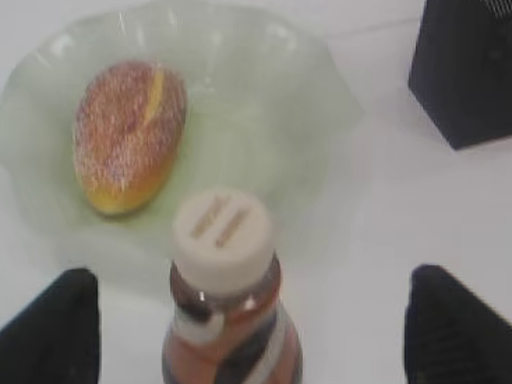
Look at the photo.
### When the wrist drifts right in the image from above the bread at (131, 115), is it going toward or away from the bottle at (233, 360)?
Toward

### If a person has spotted the bread at (131, 115), is looking leftward in the picture the right advice for finding the bottle at (233, 360)?
No

### With y measured upward from the image's bottom edge, which of the bread at (131, 115) or the bottle at (233, 360) comes first when sorting by y ascending?
The bottle

